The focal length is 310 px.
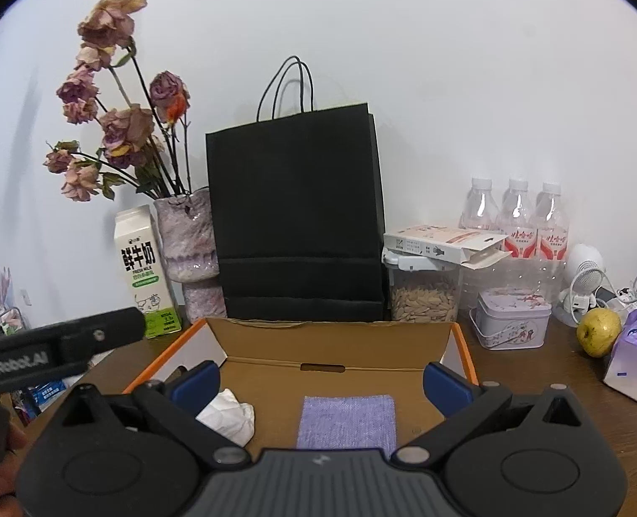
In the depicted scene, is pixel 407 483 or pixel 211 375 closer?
pixel 407 483

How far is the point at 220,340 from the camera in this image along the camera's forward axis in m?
0.41

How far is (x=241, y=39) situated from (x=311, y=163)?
0.32 meters

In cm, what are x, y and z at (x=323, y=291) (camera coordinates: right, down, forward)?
(0.8, 4.6, 44.3)

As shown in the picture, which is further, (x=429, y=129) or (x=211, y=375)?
(x=429, y=129)

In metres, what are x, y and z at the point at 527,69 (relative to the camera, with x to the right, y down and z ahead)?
(0.333, -0.321, 0.352)

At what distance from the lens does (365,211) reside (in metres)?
0.39

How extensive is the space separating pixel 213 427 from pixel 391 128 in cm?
47.6

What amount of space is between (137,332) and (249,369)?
0.28 m

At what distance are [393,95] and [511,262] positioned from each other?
12.47 inches

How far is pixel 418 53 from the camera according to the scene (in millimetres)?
401

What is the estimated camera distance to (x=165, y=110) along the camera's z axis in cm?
35.2

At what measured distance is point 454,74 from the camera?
0.40m

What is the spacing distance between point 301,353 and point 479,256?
0.844ft

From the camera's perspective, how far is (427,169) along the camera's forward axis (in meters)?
0.46

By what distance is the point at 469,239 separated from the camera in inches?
14.26

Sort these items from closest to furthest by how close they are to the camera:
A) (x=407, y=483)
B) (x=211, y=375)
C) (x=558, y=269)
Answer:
(x=407, y=483), (x=211, y=375), (x=558, y=269)

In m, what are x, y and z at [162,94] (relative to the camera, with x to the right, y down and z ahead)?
(-0.203, -0.221, 0.333)

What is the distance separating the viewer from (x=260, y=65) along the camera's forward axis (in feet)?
1.55

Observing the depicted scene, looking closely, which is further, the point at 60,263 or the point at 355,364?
the point at 60,263

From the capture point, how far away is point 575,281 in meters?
0.36

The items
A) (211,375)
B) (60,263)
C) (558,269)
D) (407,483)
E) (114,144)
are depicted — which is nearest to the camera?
(407,483)

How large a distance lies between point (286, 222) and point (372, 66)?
29.1 cm
